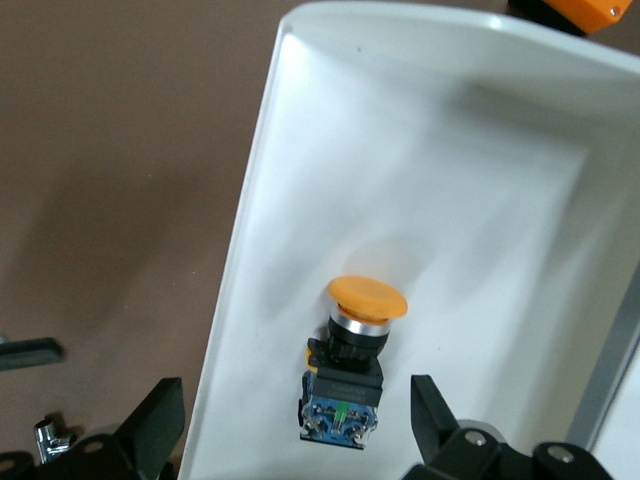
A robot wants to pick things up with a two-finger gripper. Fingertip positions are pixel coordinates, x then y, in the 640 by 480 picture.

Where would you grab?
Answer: [[285, 348], [398, 362]]

